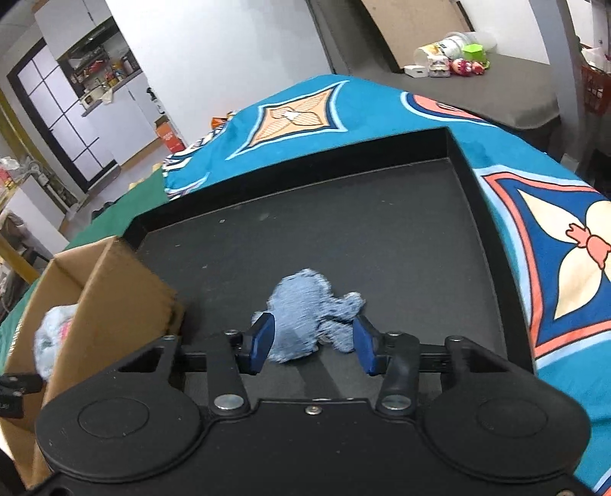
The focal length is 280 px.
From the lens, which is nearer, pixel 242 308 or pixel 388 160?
pixel 242 308

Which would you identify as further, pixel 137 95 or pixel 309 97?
pixel 137 95

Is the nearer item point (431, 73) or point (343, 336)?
point (343, 336)

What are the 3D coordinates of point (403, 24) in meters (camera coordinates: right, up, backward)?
(0.209, 0.526, -0.481)

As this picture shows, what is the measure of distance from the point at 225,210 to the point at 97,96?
8.563 ft

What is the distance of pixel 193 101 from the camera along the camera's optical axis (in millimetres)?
1235

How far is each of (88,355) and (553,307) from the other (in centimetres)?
29.4

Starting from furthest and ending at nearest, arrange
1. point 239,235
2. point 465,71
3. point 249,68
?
1. point 249,68
2. point 465,71
3. point 239,235

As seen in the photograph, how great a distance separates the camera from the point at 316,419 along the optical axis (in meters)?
0.052

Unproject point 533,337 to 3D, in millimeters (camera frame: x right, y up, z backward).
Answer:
(132, -52, -128)

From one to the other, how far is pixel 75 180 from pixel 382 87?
11.234ft

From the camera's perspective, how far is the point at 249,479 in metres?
0.035

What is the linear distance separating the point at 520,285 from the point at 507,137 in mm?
169

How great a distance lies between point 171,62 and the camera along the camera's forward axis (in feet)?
3.457

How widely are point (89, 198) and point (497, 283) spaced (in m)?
3.315

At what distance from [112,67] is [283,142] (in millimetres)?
2837

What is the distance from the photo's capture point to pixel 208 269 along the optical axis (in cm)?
25.8

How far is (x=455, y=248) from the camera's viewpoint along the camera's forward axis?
0.593ft

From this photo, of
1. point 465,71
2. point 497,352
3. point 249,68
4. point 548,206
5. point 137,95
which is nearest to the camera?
point 497,352

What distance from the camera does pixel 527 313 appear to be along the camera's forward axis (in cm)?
13.6

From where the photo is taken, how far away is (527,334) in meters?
0.104

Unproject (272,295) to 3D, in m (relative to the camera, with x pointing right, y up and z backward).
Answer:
(-0.031, -0.033, -0.213)

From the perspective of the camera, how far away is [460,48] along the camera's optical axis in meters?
0.455
